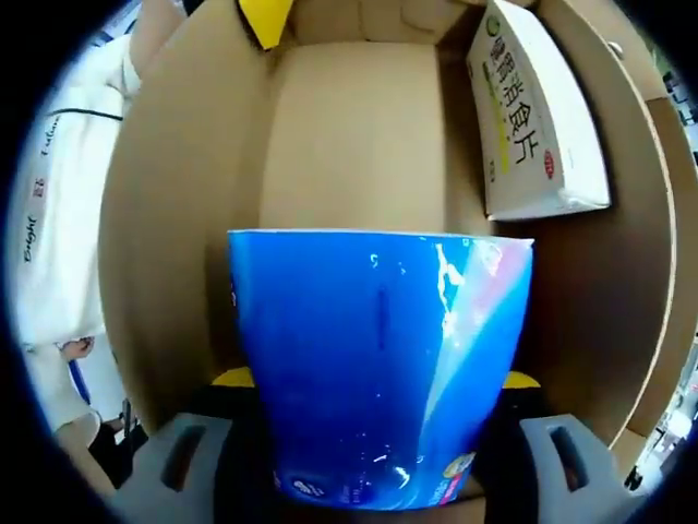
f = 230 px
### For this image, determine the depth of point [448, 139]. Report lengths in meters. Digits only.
0.107

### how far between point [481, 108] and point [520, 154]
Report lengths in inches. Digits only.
2.1

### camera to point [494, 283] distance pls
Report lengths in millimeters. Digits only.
59

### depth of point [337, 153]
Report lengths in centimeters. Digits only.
10.9

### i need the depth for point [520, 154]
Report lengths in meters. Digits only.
0.069

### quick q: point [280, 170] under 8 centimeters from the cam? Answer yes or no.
no

